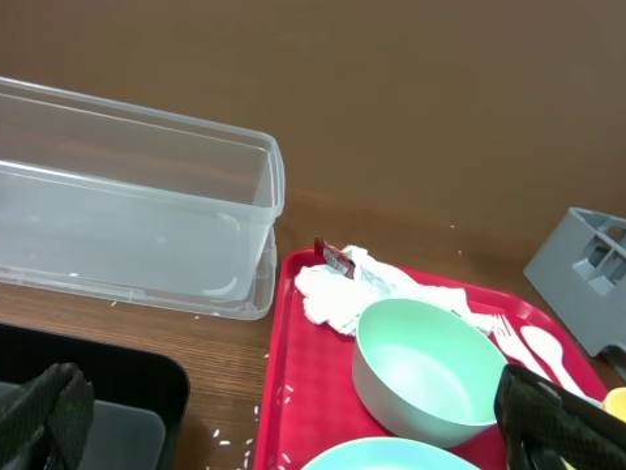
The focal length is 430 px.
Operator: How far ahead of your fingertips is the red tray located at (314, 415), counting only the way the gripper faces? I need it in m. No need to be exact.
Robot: 0.14
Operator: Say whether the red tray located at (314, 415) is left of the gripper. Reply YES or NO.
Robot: NO
